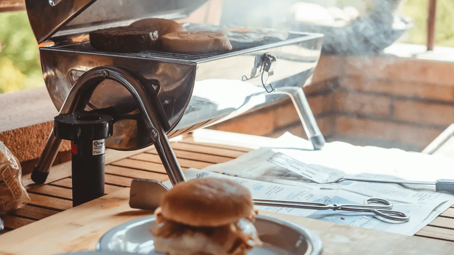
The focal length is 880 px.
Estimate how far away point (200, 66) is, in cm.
113.6
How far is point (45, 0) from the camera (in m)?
1.25
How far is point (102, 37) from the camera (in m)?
1.24
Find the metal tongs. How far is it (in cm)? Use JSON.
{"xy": [159, 190], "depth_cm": 109.0}
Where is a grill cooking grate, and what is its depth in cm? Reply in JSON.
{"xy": [166, 53], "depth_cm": 123.4}
